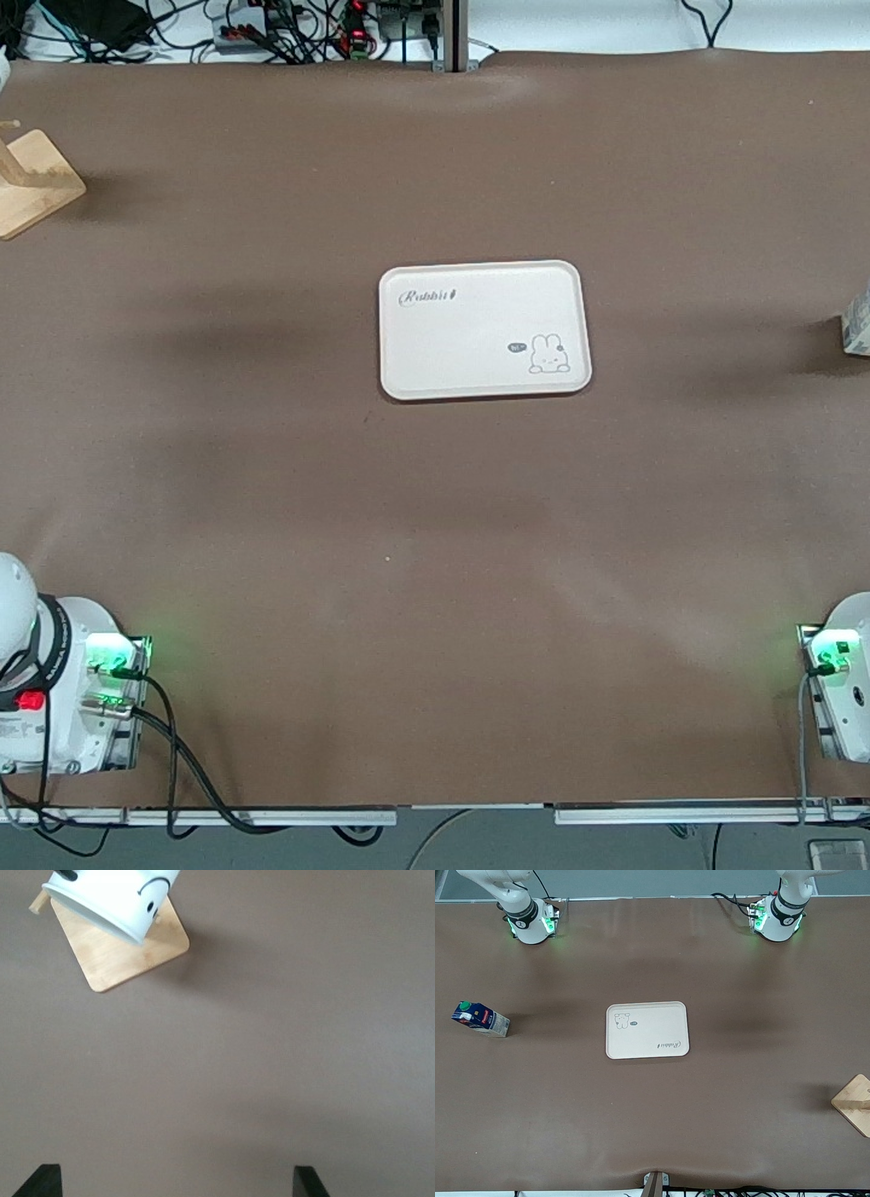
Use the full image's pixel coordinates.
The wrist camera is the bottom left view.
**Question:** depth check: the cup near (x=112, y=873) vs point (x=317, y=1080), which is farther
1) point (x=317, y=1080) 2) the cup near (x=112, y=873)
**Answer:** 1) point (x=317, y=1080)

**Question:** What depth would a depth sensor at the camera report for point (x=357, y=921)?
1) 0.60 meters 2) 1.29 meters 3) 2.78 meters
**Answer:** 1) 0.60 meters

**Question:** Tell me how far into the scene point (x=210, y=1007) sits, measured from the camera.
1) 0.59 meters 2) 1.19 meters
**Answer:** 1) 0.59 meters

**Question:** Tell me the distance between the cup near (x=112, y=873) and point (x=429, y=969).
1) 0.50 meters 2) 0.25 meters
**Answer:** 1) 0.50 meters

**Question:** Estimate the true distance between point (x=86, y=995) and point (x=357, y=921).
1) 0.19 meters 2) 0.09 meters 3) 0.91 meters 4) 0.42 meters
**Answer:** 4) 0.42 meters

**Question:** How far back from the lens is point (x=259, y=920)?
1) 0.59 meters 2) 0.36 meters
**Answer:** 1) 0.59 meters

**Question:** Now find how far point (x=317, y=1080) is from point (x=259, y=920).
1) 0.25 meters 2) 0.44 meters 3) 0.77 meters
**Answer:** 1) 0.25 meters

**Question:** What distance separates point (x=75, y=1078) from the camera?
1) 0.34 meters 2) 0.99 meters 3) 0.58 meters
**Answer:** 3) 0.58 meters

